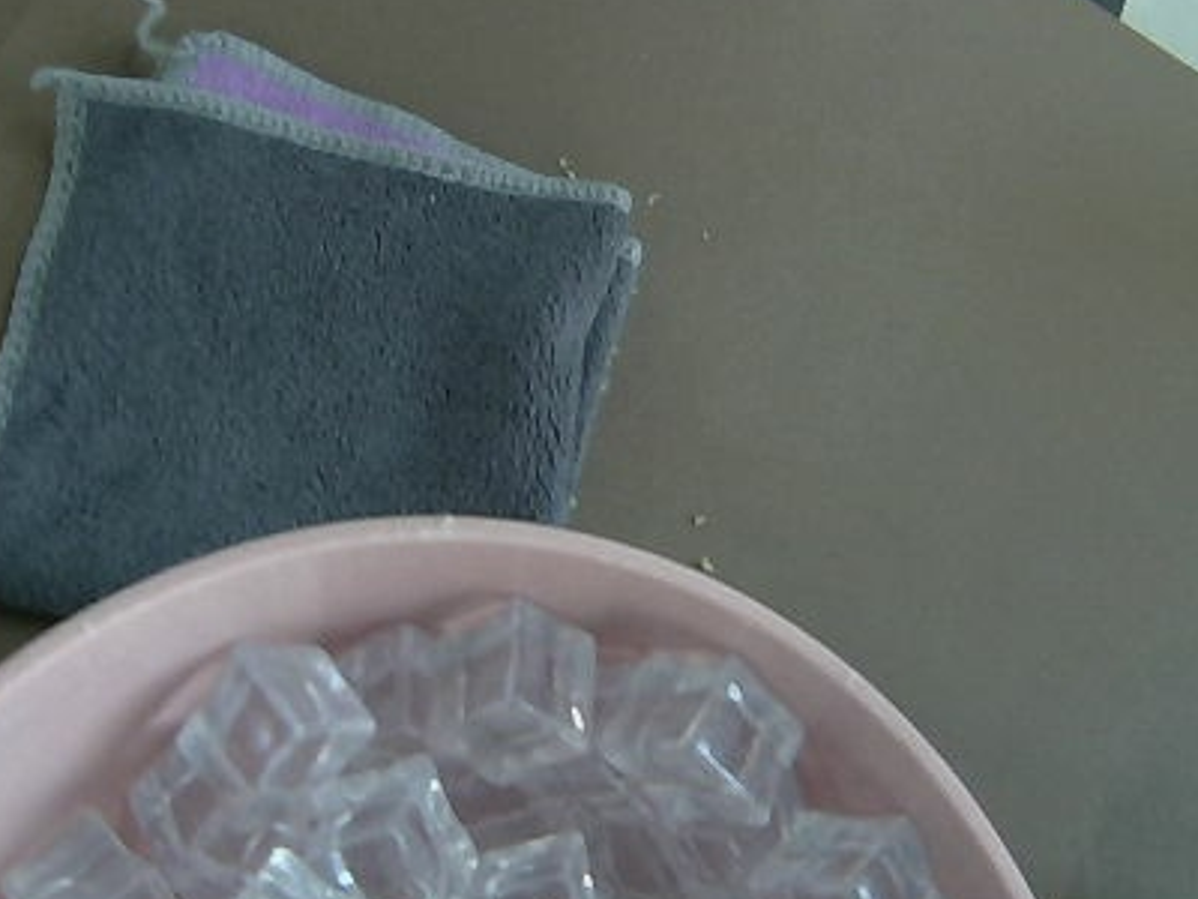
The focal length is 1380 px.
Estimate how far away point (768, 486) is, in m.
0.326
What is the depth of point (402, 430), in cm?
30.0
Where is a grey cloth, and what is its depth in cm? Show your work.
Pixel: (283, 322)
Opposite edges: (11, 326), (583, 454)
Span in pixels = sqrt((583 - 11)^2 + (454 - 326)^2) = 586 px
True span ≈ 12.5 cm
Depth = focal length * true span / span in pixels = 1380 * 12.5 / 586 = 29.4 cm
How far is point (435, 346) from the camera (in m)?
0.307
